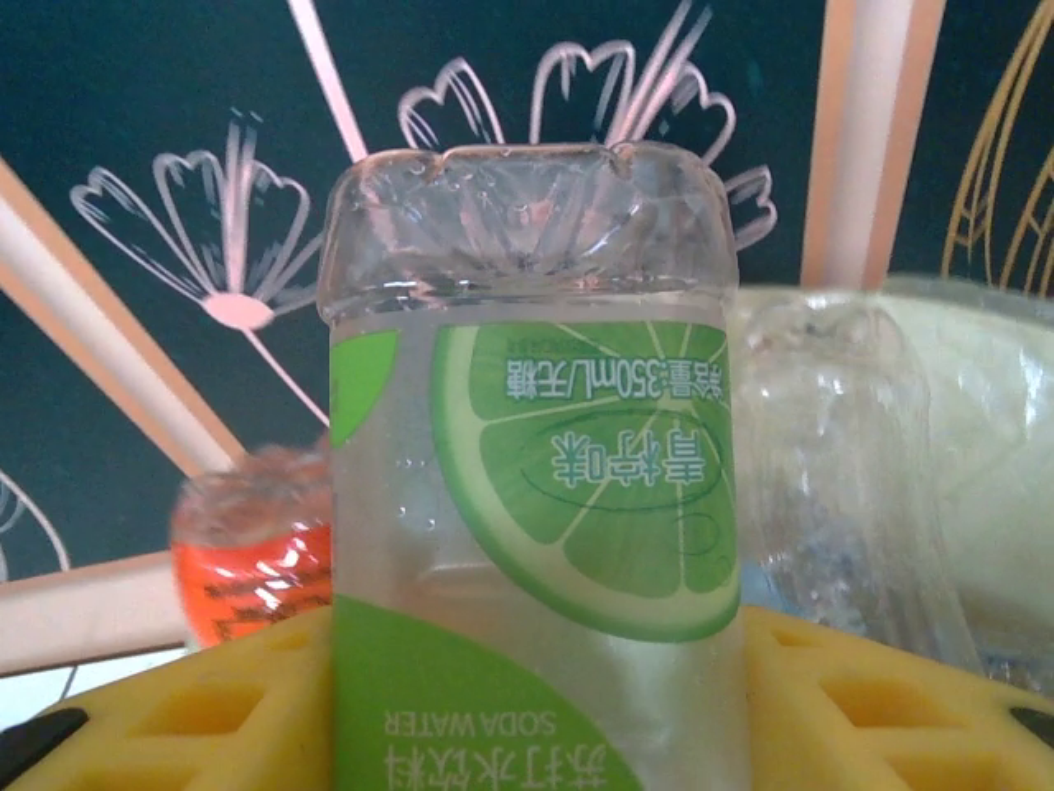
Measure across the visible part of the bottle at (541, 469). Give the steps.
Actual size ≈ 4.9 cm
Endpoints: (332, 474), (732, 465)
Size in the image = √((732 - 332)² + (474 - 465)²) = 400 px
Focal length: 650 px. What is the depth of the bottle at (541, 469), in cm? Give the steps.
Depth = focal length · actual size / size in the image = 650 · 4.9 / 400 = 8.0 cm
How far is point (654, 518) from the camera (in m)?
0.074
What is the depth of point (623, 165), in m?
0.081
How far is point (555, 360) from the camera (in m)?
0.075
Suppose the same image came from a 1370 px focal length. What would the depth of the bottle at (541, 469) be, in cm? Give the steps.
Depth = focal length · actual size / size in the image = 1370 · 4.9 / 400 = 16.8 cm
